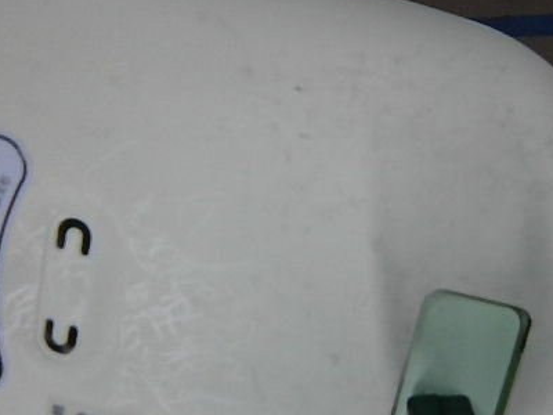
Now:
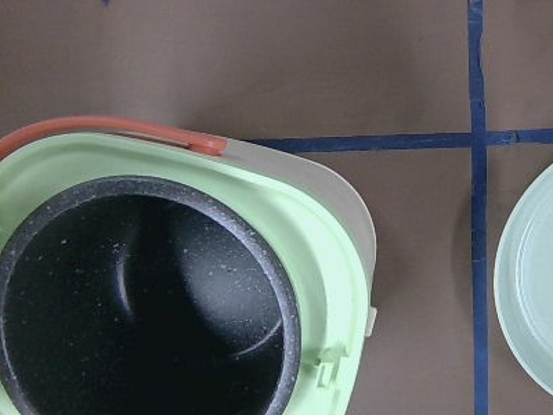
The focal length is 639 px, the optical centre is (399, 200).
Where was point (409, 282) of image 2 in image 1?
out of view
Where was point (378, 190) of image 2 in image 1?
hidden
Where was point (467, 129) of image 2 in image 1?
out of view
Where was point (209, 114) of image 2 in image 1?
out of view
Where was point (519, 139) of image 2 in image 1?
out of view
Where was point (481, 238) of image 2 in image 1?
out of view
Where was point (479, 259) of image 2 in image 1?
out of view
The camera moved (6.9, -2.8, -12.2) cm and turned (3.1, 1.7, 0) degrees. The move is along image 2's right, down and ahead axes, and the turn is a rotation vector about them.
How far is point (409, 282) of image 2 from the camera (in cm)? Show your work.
Match in image 1: out of view, so can't triangulate
Depth by eye ≈ 45.0 cm
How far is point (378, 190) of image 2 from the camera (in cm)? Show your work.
Match in image 1: hidden, so can't triangulate
Depth by eye ≈ 44.0 cm
